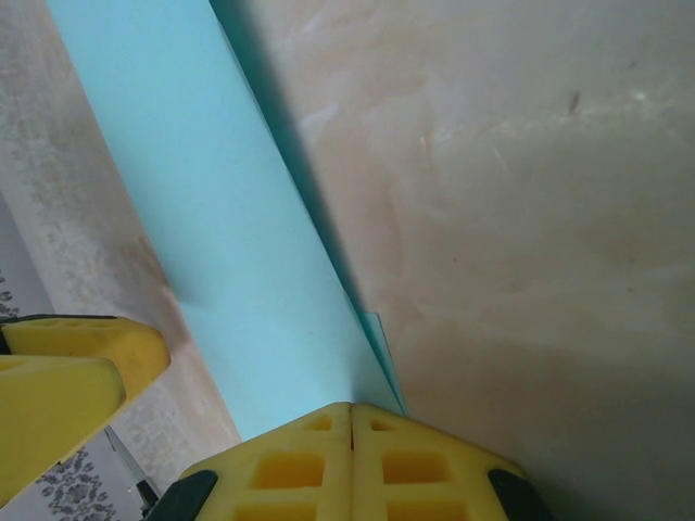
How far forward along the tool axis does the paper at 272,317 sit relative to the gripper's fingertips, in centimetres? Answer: 2.0 cm
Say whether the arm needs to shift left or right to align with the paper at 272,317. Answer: left
